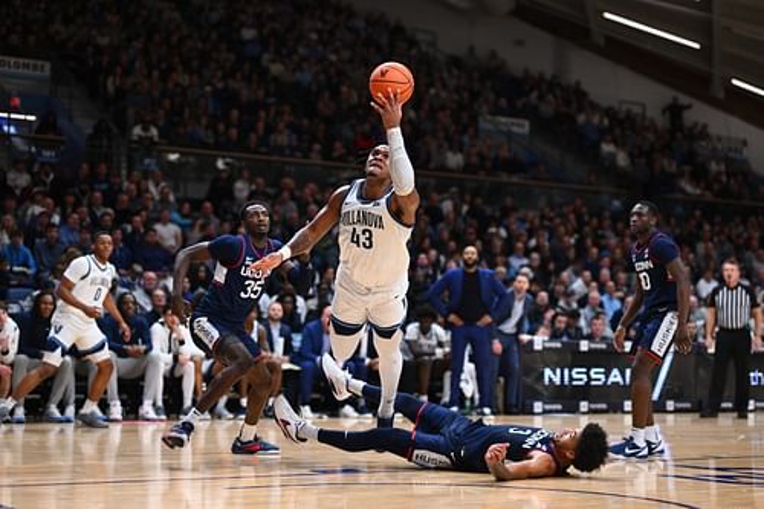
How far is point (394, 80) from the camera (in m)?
7.547
